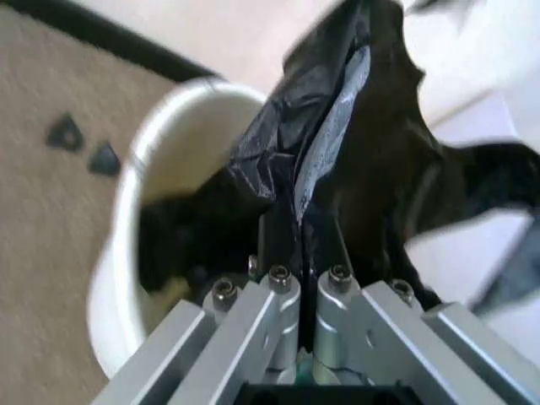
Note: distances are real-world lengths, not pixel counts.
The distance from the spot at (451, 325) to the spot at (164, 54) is 53.5 cm.
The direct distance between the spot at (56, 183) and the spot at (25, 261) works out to 8.7 cm.
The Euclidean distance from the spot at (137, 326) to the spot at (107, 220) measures 28.7 cm.
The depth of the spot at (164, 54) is 49.3 cm.
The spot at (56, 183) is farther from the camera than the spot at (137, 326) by 20.2 cm.
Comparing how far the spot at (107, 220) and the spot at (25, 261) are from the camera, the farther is the spot at (107, 220).
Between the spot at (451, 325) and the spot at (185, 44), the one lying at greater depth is the spot at (185, 44).
